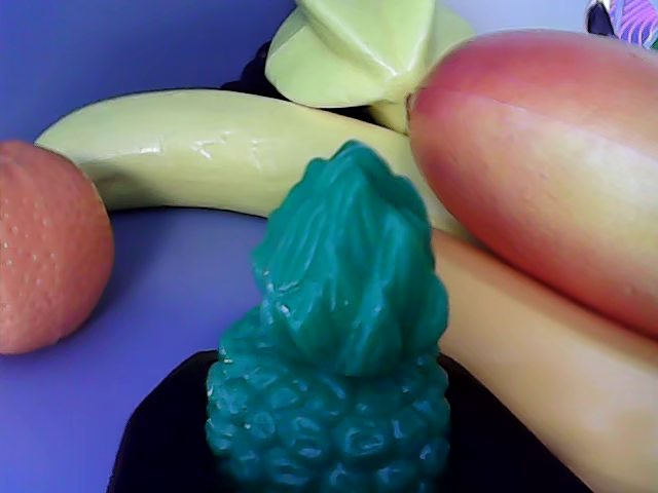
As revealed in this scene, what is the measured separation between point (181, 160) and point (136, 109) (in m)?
0.026

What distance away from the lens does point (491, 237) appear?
13.7cm

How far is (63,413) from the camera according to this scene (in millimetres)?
142

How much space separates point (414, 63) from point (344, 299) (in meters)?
0.121

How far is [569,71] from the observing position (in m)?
0.122

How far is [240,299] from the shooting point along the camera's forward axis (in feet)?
0.604

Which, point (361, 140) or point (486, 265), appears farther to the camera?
point (361, 140)

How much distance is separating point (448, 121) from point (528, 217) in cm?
2.7

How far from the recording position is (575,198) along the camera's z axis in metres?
0.117

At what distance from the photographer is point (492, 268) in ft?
0.453

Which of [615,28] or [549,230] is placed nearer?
[549,230]

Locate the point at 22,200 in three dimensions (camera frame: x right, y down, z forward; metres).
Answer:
(-0.070, -0.009, 0.139)

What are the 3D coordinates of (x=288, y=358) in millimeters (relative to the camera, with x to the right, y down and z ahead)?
(-8, 15, 88)

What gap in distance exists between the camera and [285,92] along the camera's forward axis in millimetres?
222

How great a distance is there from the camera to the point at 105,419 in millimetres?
142

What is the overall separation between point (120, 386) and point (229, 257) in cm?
6.1

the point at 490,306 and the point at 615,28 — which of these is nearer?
the point at 490,306

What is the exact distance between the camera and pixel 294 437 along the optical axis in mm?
83

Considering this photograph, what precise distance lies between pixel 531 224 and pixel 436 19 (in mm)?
99

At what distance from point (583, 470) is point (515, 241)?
44mm

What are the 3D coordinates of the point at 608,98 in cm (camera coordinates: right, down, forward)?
(4.5, -2.6, 11.6)
